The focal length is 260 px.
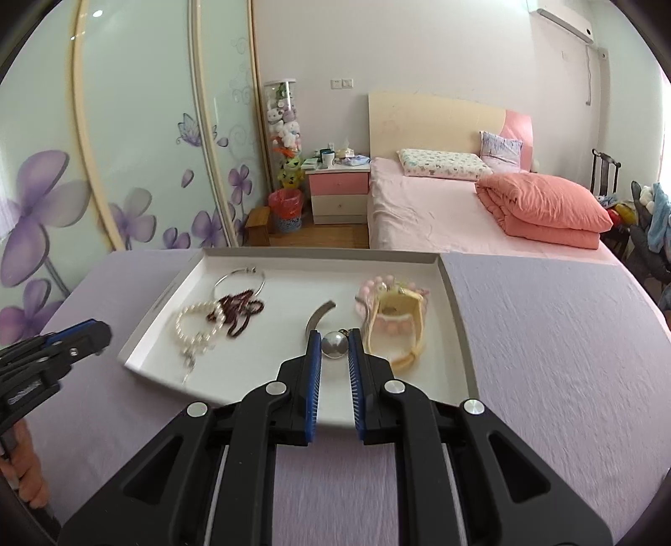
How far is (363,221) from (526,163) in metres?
1.621

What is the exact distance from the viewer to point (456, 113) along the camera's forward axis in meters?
1.632

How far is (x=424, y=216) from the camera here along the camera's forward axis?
1.129 meters

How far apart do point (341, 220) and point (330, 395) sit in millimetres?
1894

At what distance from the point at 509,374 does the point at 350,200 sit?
1.837 m

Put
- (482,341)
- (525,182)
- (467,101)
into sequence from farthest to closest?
1. (467,101)
2. (525,182)
3. (482,341)

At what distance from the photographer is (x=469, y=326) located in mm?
247

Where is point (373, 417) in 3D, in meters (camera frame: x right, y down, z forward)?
(0.011, 0.042, 0.066)

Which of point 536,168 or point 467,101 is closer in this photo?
point 467,101

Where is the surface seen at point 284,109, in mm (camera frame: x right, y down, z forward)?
(-382, -1228, 1650)

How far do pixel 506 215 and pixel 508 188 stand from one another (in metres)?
0.130

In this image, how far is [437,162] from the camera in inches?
61.60

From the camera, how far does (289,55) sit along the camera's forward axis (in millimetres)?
1527

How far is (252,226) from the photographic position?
167.4 cm

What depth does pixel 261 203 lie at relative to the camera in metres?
2.041

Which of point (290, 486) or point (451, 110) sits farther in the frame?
point (451, 110)

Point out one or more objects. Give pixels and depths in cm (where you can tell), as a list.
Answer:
- pink bead bracelet (365, 290)
- pink bed (440, 210): 118.3 cm
- grey bangle (319, 315)
- yellow bangle (399, 332)
- round silver pendant (334, 345)
- nightstand (340, 193): 188.8 cm

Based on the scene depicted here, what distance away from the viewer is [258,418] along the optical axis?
0.061 meters
